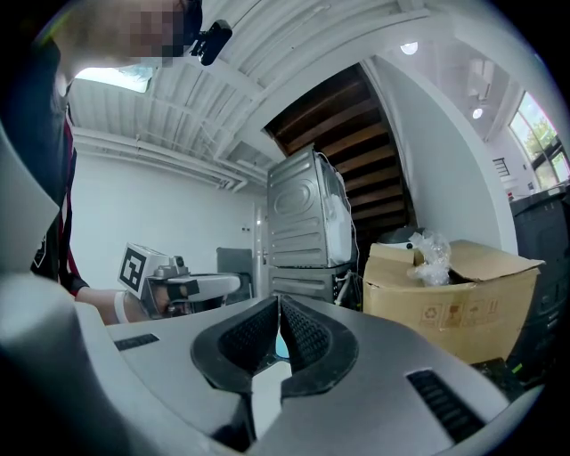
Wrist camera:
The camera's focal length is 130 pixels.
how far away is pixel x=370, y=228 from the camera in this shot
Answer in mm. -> 2090 mm
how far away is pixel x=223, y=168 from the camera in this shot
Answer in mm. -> 1947 mm
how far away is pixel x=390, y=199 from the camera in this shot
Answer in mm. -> 1693 mm
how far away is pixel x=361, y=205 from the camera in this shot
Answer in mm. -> 1925 mm
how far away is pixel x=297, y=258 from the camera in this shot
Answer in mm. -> 831 mm
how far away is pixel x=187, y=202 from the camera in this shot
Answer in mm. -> 1847 mm
